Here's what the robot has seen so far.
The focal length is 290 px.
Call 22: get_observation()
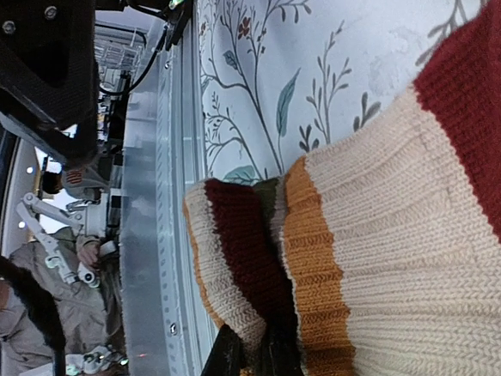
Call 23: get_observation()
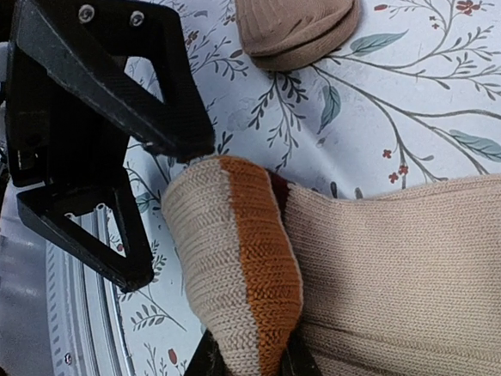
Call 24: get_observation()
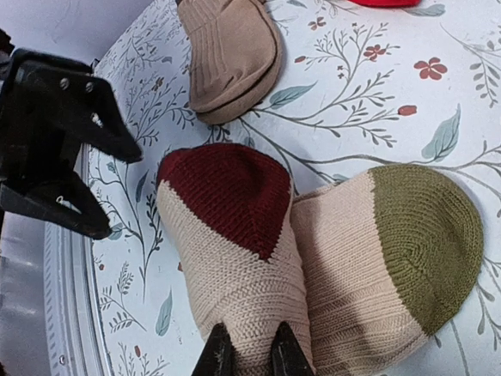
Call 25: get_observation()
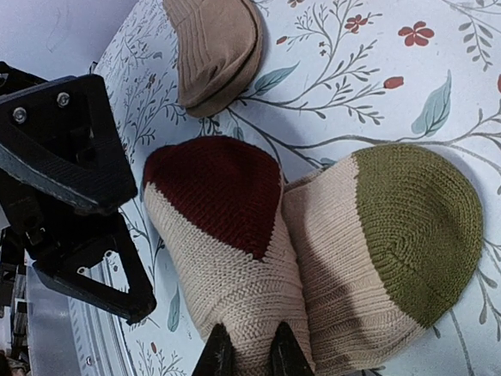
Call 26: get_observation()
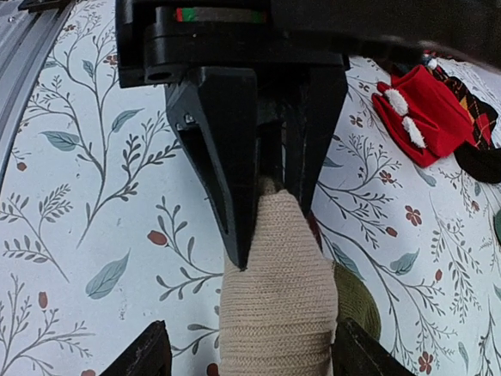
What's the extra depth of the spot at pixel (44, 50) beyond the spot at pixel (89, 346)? 100 mm
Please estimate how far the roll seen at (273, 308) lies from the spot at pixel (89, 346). 90 mm
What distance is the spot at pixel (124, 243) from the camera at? 140 mm
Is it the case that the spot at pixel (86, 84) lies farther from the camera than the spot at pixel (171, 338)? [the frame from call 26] yes
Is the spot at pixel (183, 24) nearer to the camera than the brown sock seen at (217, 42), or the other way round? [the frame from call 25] the brown sock seen at (217, 42)
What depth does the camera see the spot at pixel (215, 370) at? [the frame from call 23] 63 mm
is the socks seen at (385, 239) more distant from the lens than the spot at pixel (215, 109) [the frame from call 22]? no
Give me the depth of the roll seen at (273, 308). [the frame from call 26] 95 mm
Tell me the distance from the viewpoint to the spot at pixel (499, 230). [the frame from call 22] 40 mm
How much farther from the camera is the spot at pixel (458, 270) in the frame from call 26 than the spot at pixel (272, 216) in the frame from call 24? 69 mm
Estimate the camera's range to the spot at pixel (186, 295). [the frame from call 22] 202 mm
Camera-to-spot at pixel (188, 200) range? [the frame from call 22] 98 mm
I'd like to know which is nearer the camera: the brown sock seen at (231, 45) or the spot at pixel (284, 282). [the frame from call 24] the spot at pixel (284, 282)
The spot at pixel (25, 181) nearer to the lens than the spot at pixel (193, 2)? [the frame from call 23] yes
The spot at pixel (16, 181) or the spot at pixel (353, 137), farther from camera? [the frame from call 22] the spot at pixel (16, 181)
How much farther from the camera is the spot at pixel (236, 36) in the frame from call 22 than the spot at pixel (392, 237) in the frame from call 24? 77 mm
